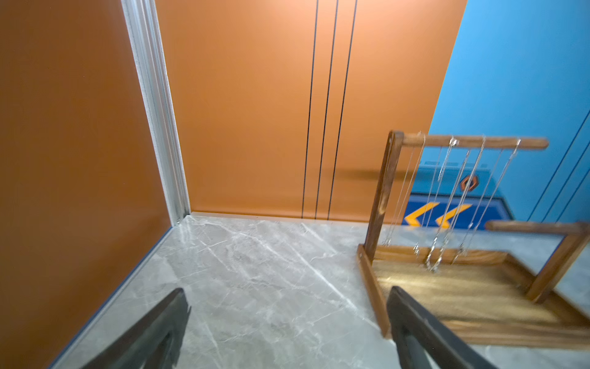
Which is the more distant of the crossbar seen at (472,142) and pixel (446,39)? Reply in plain English.
Pixel (446,39) is further.
How far into the scene is pixel (359,341), counting from the camera? Give it in centimeters. Reply in plain English.
Approximately 29.1 centimeters.
Work out how far pixel (367,316) is from the camera's viewpoint. Give it in centimeters. Reply in plain English.
Its depth is about 32.2 centimeters.
What's the camera's distance to pixel (324,42)? Give it in centimeters. Reply in plain English.
It's about 41.8 centimeters away.
Tell me how much more distant pixel (400,91) is than pixel (300,346). Give it in centimeters. Reply in plain English.
by 16.4 centimeters
How far into the scene is pixel (379,300), counting from the camera? Give it in centimeters. Reply in plain English.
Its depth is about 31.8 centimeters.
